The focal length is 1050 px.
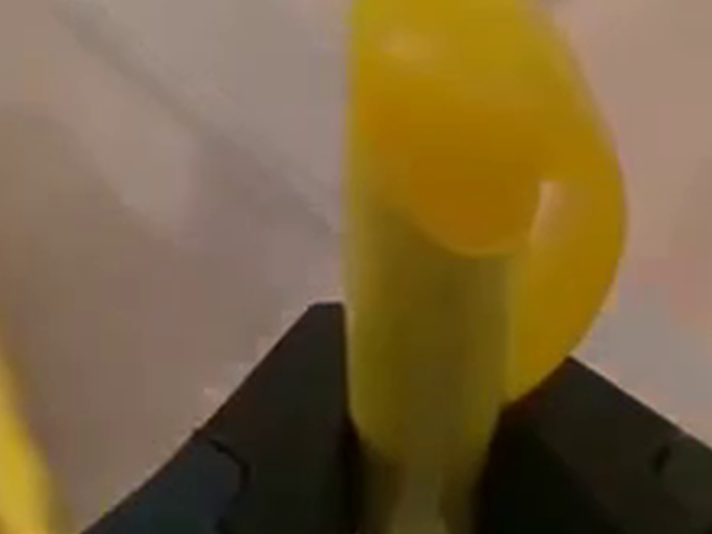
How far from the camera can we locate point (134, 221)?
0.581 feet

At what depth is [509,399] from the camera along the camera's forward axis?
0.08 metres

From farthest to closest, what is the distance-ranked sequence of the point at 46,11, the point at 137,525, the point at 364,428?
the point at 46,11 > the point at 364,428 > the point at 137,525

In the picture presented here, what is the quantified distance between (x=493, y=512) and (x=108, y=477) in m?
0.11

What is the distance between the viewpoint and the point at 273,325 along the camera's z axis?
0.617 ft

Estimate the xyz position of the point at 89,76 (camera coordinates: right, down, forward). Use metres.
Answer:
(-0.045, -0.032, 0.171)

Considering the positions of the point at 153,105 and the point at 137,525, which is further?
the point at 153,105

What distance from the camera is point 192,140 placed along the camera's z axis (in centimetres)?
17.9

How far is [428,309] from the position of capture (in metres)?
0.07

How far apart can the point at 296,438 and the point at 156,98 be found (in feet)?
0.37

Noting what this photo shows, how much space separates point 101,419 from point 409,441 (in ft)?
0.36

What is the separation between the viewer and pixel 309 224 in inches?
7.41

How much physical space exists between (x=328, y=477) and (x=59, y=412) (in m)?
0.12

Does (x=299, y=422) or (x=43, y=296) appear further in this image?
(x=43, y=296)

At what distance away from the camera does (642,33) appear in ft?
0.68

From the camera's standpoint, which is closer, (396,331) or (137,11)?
(396,331)

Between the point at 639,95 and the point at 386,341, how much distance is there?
14.9 cm

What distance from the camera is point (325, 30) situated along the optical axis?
0.606 feet

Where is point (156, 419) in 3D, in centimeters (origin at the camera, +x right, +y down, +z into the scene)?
(-3.5, 2.6, 18.3)

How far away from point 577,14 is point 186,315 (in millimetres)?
94

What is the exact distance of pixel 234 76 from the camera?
0.18 meters

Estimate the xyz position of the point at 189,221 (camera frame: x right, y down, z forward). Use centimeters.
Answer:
(-2.9, -0.8, 18.1)

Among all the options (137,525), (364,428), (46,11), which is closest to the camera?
(137,525)
